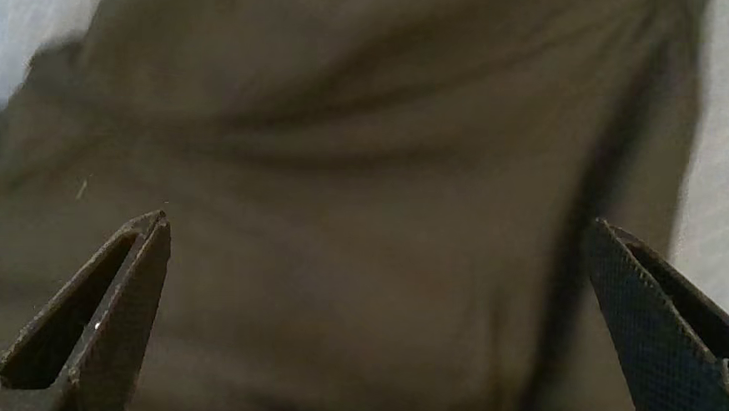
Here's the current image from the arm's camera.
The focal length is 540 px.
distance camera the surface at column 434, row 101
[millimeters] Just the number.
205
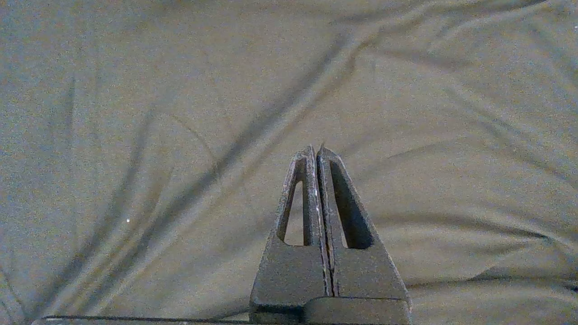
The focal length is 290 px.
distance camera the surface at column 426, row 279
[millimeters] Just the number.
256
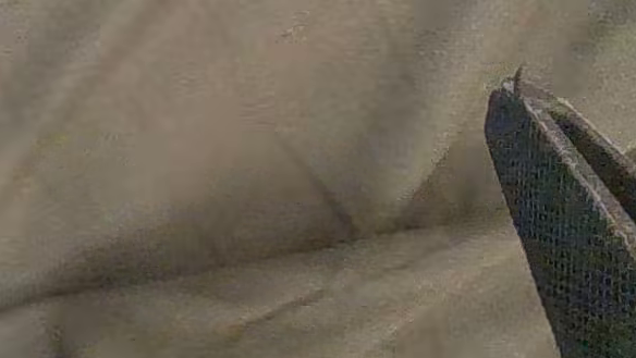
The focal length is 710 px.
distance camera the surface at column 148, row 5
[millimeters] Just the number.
192
